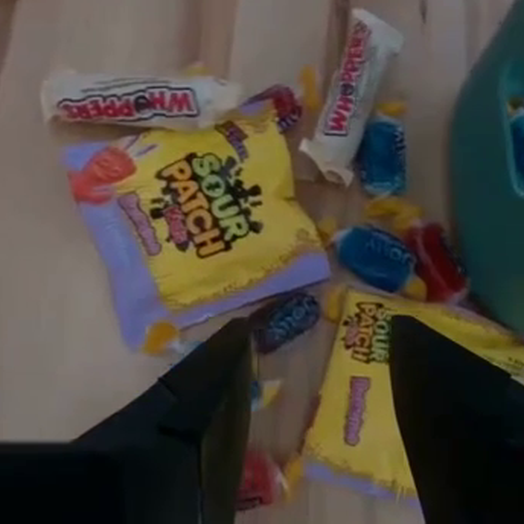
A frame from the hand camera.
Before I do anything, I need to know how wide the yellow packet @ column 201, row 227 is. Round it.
0.08 m
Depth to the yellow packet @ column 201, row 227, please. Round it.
0.18 m
